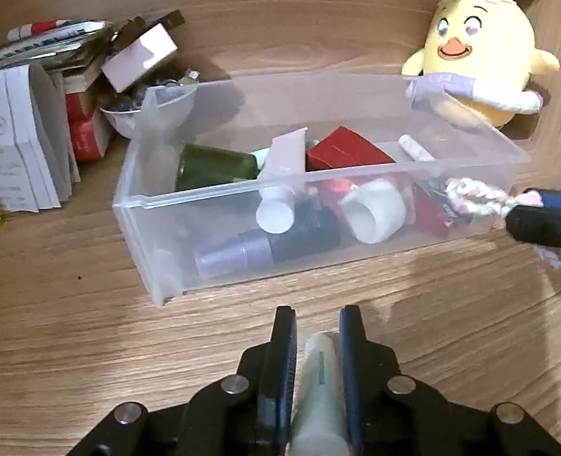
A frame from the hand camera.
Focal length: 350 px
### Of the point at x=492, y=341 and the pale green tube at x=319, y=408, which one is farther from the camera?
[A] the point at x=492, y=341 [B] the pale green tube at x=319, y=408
[A] the point at x=492, y=341

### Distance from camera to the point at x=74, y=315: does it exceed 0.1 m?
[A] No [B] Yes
[B] Yes

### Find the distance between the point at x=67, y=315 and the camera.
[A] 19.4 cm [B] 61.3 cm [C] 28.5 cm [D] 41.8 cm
[A] 19.4 cm

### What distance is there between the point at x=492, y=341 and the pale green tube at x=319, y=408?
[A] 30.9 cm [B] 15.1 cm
[B] 15.1 cm

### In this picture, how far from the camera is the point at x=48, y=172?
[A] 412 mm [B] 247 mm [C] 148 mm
[B] 247 mm

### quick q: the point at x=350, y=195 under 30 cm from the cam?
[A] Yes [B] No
[A] Yes

